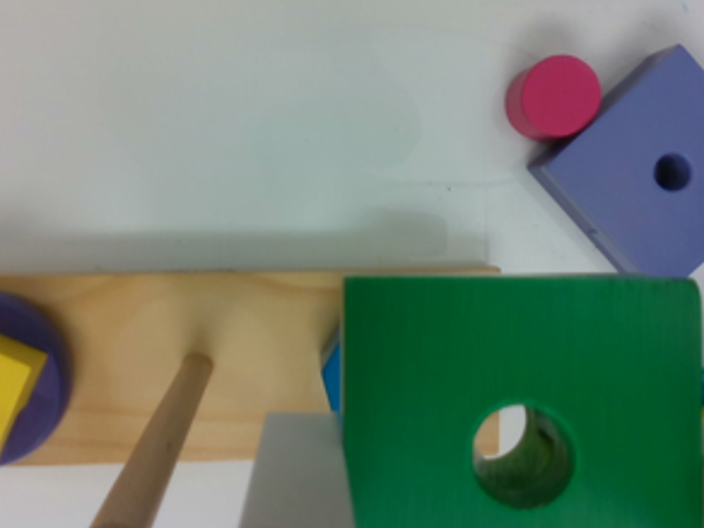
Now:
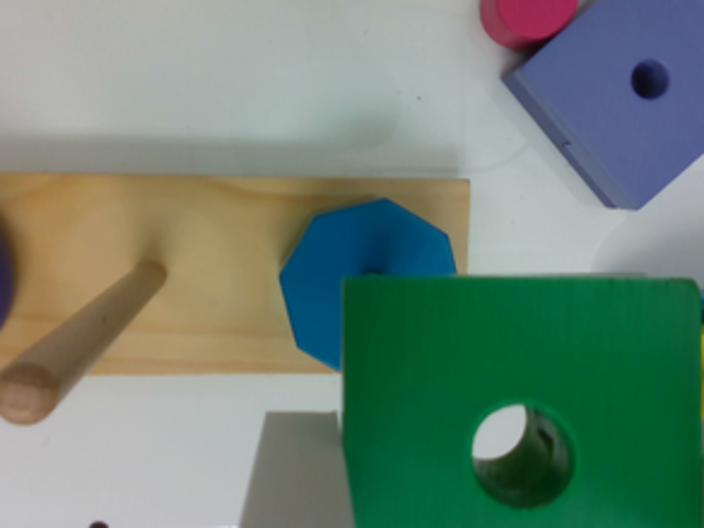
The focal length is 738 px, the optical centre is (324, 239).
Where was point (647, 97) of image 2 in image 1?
[670, 189]
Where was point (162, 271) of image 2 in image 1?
[209, 363]
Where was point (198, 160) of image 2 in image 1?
[241, 254]
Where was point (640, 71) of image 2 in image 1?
[663, 164]
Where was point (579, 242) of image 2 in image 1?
hidden
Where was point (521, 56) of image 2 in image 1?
[547, 148]
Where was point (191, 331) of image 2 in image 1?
[237, 419]
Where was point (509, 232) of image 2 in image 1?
hidden
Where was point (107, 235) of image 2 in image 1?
[157, 330]
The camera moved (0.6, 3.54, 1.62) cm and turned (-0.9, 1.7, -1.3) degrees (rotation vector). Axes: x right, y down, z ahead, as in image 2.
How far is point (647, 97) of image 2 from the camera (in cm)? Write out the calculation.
In image 1: (670, 189)
Lens distortion: small
Without the rotation = (670, 189) rotated by (0.9, -1.7, 1.3) degrees = (645, 186)
Parallax in y = 186 - 97 = 89 px
Pixels from centre = 186 - 239 = -53 px
Depth = (focal length · move down - pixels from centre · move ahead) / parallax = (738 · 3.54 - (-53) · 1.62) / 89 = (2612.52 - (-85.86)) / 89 = 2698.38 / 89 = 30.3 cm
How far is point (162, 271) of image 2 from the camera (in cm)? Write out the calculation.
In image 1: (209, 363)
Lens distortion: small
Without the rotation = (209, 363) rotated by (0.9, -1.7, 1.3) degrees = (184, 349)
Parallax in y = 349 - 271 = 78 px
Pixels from centre = 349 - 239 = 110 px
Depth = (focal length · move down - pixels from centre · move ahead) / parallax = (738 · 3.54 - 110 · 1.62) / 78 = (2612.52 - 178.2) / 78 = 2434.32 / 78 = 31.2 cm
